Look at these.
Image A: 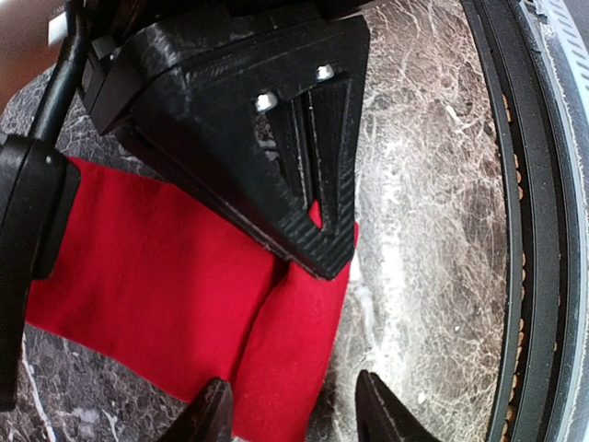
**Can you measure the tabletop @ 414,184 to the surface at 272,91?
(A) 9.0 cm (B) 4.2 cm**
A

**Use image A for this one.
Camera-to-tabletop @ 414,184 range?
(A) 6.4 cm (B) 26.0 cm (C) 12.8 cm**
C

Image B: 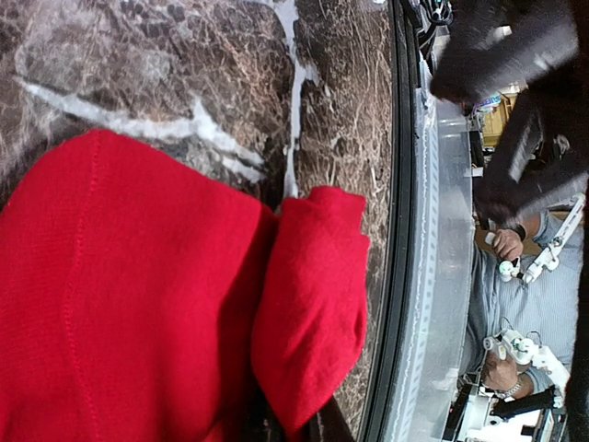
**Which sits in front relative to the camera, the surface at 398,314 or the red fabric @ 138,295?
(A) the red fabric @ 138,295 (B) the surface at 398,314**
A

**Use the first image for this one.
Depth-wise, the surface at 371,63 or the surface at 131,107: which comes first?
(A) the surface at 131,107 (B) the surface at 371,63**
A

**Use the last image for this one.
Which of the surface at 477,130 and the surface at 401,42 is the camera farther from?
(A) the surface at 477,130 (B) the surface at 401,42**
A

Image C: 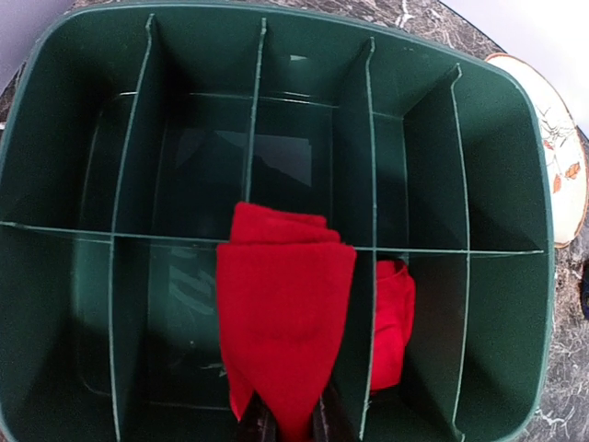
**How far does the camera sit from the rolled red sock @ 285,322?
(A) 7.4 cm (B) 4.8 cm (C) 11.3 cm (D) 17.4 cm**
A

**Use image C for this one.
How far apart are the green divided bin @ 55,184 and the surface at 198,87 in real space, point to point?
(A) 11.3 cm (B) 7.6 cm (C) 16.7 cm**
A

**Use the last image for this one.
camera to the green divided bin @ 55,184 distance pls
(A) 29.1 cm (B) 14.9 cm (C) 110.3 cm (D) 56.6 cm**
B

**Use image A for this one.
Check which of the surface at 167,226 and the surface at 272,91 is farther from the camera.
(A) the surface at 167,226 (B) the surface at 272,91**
A

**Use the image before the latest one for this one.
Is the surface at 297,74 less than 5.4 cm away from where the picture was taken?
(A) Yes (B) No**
B

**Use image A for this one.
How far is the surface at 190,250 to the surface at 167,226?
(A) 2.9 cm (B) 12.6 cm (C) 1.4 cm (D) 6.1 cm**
C

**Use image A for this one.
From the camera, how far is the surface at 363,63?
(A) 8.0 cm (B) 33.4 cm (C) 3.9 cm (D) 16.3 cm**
A

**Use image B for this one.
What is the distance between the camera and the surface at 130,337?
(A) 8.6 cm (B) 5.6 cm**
B

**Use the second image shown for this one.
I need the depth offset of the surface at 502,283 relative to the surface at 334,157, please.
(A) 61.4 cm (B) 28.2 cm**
A

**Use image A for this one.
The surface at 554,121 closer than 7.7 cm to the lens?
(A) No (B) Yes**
A

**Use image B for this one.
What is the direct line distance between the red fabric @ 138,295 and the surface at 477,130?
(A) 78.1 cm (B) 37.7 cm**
A

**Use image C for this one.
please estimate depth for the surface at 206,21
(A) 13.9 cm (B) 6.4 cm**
A

